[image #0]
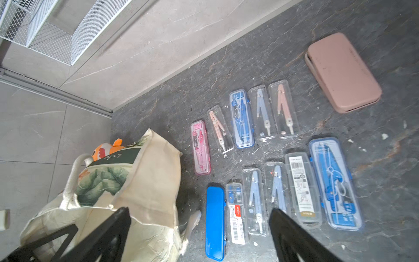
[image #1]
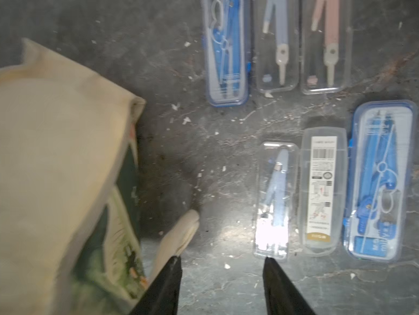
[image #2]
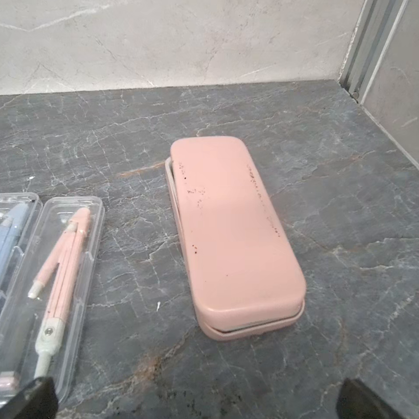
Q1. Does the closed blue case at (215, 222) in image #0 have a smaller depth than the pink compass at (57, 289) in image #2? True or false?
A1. False.

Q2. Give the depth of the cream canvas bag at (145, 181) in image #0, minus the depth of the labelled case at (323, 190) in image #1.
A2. 106 millimeters.

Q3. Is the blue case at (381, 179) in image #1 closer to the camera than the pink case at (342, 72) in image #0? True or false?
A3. True.

